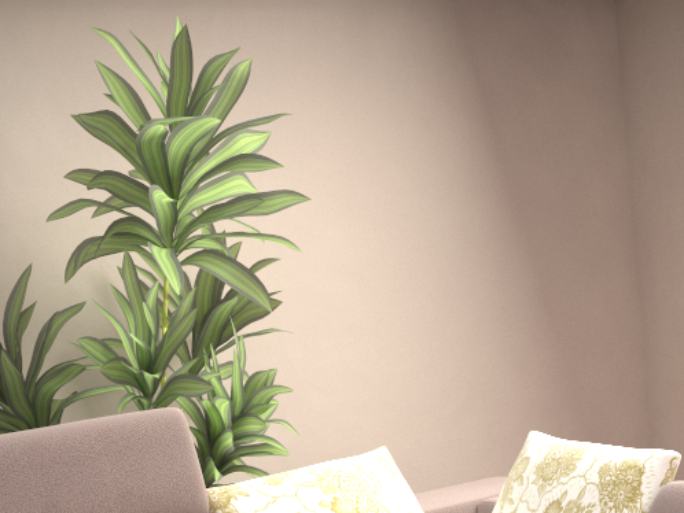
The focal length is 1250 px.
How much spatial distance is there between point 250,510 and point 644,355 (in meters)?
2.33

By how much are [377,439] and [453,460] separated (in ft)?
1.04

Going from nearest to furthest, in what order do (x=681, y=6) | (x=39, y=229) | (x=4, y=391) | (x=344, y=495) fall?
(x=344, y=495) < (x=4, y=391) < (x=39, y=229) < (x=681, y=6)

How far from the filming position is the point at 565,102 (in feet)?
14.9

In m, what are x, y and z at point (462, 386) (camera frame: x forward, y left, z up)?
(4.22, -0.41, -0.43)

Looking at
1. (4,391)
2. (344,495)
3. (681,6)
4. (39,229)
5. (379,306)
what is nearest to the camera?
(344,495)

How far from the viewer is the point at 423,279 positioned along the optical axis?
4179 mm

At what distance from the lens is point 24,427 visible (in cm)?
311

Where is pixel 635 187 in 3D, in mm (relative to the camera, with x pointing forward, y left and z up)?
(4630, -1053, 237)

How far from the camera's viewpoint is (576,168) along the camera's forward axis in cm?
453

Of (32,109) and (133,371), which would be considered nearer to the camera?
(133,371)

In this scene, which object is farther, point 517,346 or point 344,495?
point 517,346

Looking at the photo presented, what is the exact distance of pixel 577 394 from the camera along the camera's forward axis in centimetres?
446

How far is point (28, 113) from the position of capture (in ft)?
11.8

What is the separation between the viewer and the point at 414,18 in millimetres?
4247

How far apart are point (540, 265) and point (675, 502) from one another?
2.09 meters

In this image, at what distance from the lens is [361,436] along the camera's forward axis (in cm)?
401

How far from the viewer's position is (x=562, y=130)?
14.8ft

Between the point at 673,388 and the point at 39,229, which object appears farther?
the point at 673,388

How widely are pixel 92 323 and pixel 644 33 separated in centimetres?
219

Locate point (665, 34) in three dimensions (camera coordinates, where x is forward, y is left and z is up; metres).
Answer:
(4.47, -1.09, 0.72)

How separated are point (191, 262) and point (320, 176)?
1018 mm

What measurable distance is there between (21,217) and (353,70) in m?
1.17
